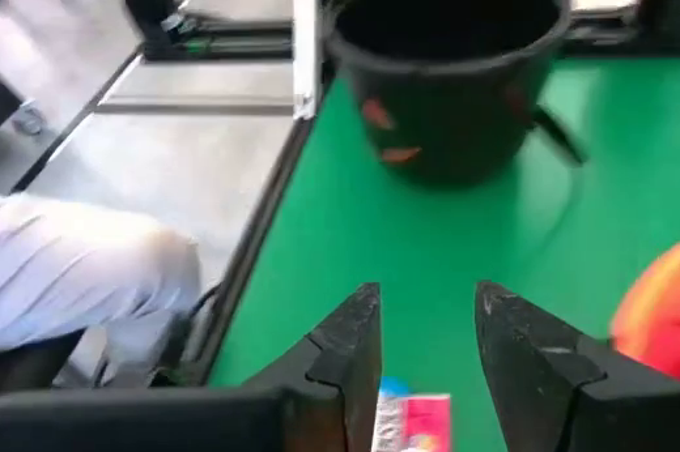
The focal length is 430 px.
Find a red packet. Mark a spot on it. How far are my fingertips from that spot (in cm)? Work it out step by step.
Where the fingertips would meet: pixel (426, 305), depth ≈ 10.9 cm
Red packet: pixel (426, 451), depth ≈ 24.5 cm
Ahead = object depth - fingertip depth = 24.5 - 10.9 = 13.6 cm
Right of the fingertips ≈ 1.4 cm
Down from the fingertips ≈ 10.8 cm
Straight-line distance = √(ahead² + right² + down²) = √(13.6² + 1.4² + 10.8²) = 17.4 cm
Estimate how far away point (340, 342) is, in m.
0.072
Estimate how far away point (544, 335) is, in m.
0.077
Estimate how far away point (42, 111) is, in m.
2.086
